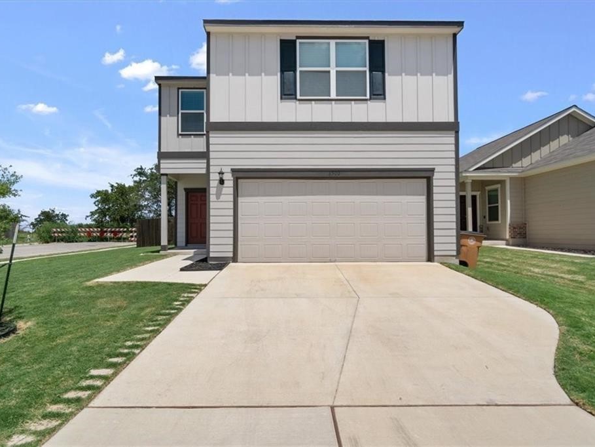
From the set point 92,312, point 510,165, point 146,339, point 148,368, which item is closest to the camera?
point 148,368

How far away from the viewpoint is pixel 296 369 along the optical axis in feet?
11.9

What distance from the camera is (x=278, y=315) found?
524 cm

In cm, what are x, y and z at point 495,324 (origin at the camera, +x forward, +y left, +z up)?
(493, -253, -130)

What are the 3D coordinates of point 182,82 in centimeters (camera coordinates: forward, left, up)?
(1369, 420, 512)

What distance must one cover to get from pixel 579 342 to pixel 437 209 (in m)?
5.89

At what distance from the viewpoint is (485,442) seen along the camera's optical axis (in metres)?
2.55

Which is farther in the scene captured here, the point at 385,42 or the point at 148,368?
the point at 385,42

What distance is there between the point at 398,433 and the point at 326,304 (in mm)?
3195

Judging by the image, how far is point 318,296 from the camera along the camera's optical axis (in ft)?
20.6

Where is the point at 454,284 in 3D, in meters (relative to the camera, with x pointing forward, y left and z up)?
(7.25, -2.97, -1.16)

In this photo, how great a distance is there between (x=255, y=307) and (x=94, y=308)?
7.81 feet

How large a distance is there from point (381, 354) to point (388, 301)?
2.06 m

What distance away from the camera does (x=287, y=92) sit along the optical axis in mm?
9886

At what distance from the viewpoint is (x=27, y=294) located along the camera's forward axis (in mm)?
6579

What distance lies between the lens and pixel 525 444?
2.54 metres

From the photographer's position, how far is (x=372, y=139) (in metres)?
9.97

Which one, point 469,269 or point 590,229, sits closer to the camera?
point 469,269

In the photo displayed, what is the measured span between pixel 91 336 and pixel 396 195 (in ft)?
25.5

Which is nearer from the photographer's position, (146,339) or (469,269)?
(146,339)

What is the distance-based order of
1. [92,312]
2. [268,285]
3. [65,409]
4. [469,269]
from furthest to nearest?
[469,269]
[268,285]
[92,312]
[65,409]

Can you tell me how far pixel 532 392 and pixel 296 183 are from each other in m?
7.36

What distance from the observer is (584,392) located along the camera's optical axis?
323 cm
